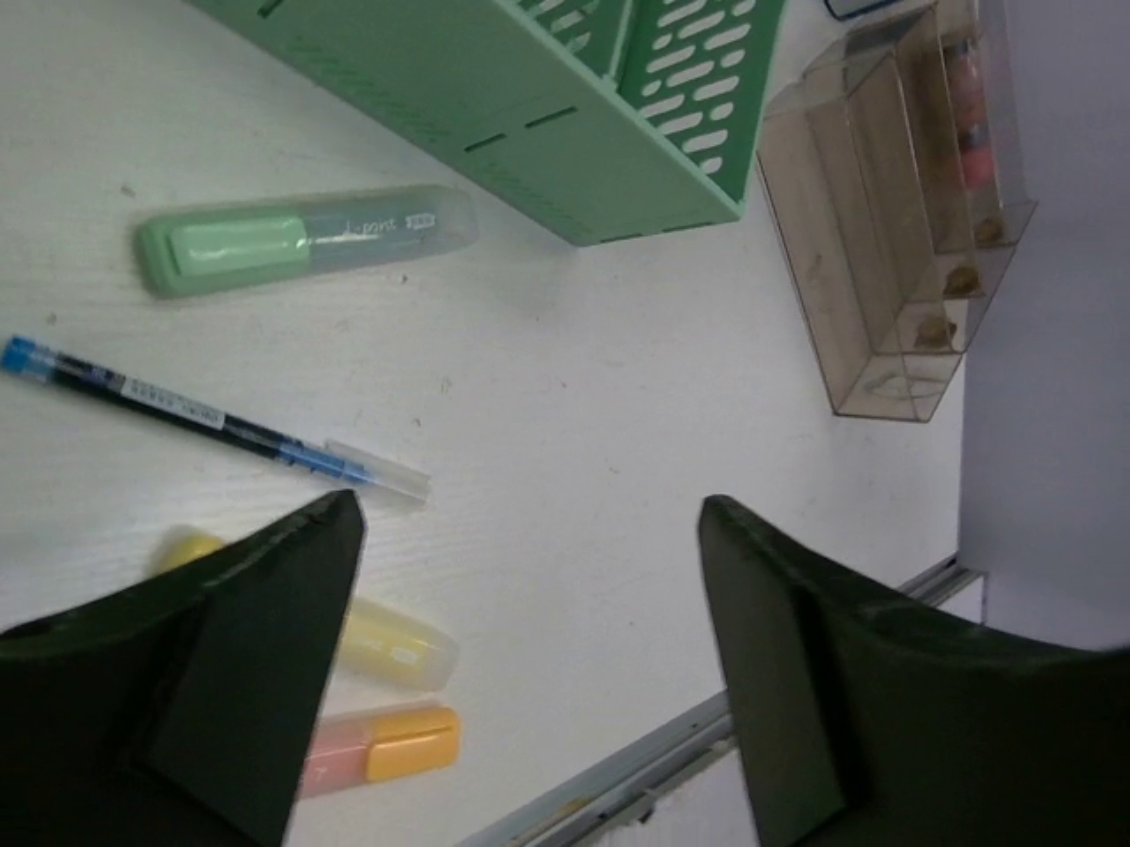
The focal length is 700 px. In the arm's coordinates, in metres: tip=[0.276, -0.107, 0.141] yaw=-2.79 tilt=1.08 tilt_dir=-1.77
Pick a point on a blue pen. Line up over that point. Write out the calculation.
Blue pen: pixel (29, 360)
Where the gripper would land: (286, 471)
Offset right in the picture ≈ -0.073 m
Offset up in the picture ≈ 0.034 m
Picture right, in the arm's axes = (cos(yaw), sin(yaw)) = (cos(-2.79), sin(-2.79)) = (-0.939, -0.344)
Picture up, in the arm's axes = (-sin(yaw), cos(yaw)) = (0.344, -0.939)
Move = offset right × picture right + offset up × picture up = -0.073 × (-0.939, -0.344) + 0.034 × (0.344, -0.939) = (0.080, -0.007) m
Goal = tip + move = (0.276, -0.107) + (0.080, -0.007) = (0.356, -0.114) m
Distance to move = √(0.080² + (-0.007)²) = 0.080 m
Lined up before moving (within 0.02 m)? 0.080 ≥ 0.02, so no
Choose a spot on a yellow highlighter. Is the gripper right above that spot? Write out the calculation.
Yellow highlighter: pixel (385, 644)
Where the gripper would land: (286, 471)
Offset right in the picture ≈ 0.032 m
Offset up in the picture ≈ -0.066 m
Picture right, in the arm's axes = (cos(yaw), sin(yaw)) = (cos(-2.79), sin(-2.79)) = (-0.939, -0.344)
Picture up, in the arm's axes = (-sin(yaw), cos(yaw)) = (0.344, -0.939)
Move = offset right × picture right + offset up × picture up = 0.032 × (-0.939, -0.344) + (-0.066) × (0.344, -0.939) = (-0.053, 0.051) m
Goal = tip + move = (0.276, -0.107) + (-0.053, 0.051) = (0.223, -0.056) m
Distance to move = √((-0.053)² + 0.051²) = 0.074 m
Lined up (within 0.02 m)? 0.074 ≥ 0.02, so no
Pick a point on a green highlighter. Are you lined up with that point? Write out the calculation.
Green highlighter: pixel (209, 251)
Where the gripper would land: (286, 471)
Offset right in the picture ≈ -0.030 m
Offset up in the picture ≈ 0.069 m
Picture right, in the arm's axes = (cos(yaw), sin(yaw)) = (cos(-2.79), sin(-2.79)) = (-0.939, -0.344)
Picture up, in the arm's axes = (-sin(yaw), cos(yaw)) = (0.344, -0.939)
Move = offset right × picture right + offset up × picture up = -0.030 × (-0.939, -0.344) + 0.069 × (0.344, -0.939) = (0.052, -0.054) m
Goal = tip + move = (0.276, -0.107) + (0.052, -0.054) = (0.328, -0.161) m
Distance to move = √(0.052² + (-0.054)²) = 0.075 m
Lined up (within 0.02 m)? 0.075 ≥ 0.02, so no
